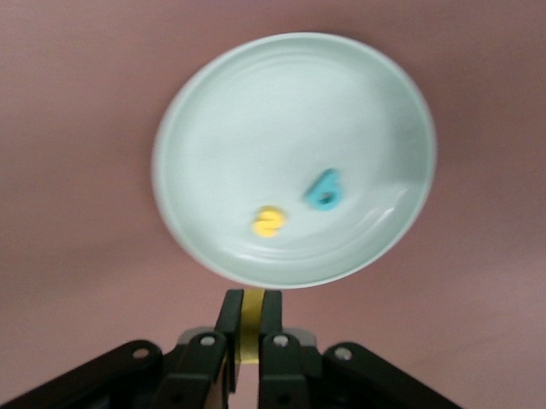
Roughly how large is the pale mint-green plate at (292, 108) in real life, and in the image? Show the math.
Actual size ≈ 19.8 cm
Edges: (153, 160), (435, 160)
Size in the image = 435 − 153 = 282 px
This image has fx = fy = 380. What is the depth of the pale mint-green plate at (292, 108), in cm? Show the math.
Distance = focal length × actual size ÷ size in the image = 380 × 19.8 ÷ 282 = 26.7 cm
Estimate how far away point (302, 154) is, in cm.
28.6
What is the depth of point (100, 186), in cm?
28.2
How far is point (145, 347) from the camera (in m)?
0.113
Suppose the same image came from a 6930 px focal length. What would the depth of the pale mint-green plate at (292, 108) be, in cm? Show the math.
Distance = focal length × actual size ÷ size in the image = 6930 × 19.8 ÷ 282 = 486.6 cm
